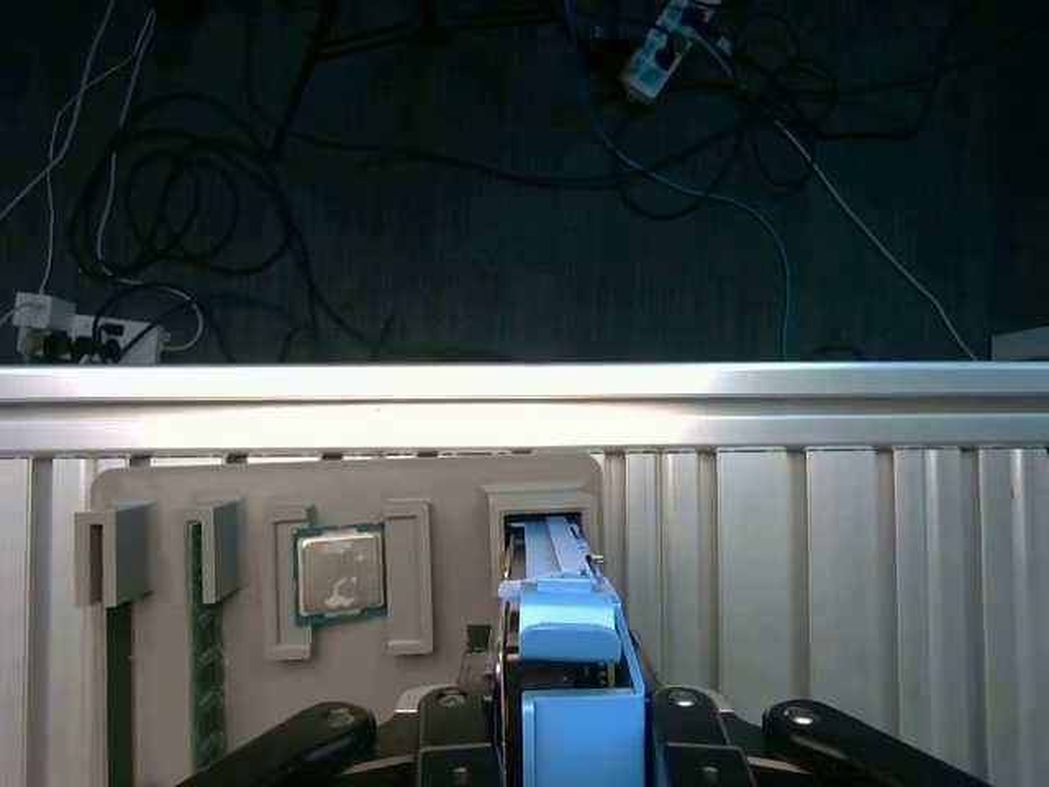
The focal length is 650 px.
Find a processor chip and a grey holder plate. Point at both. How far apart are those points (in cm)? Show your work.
Processor chip: pixel (338, 573), depth ≈ 25.4 cm
Grey holder plate: pixel (163, 494), depth ≈ 26.0 cm
Gap across the image ≈ 7.9 cm
Depth gap = 26.0 - 25.4 = 0.6 cm
Distance = √(gap across the image² + depth gap²) = √(7.9² + 0.6²) = 7.9 cm
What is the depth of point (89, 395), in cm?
26.7
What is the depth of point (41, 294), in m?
1.069
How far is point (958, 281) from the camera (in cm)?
113.1
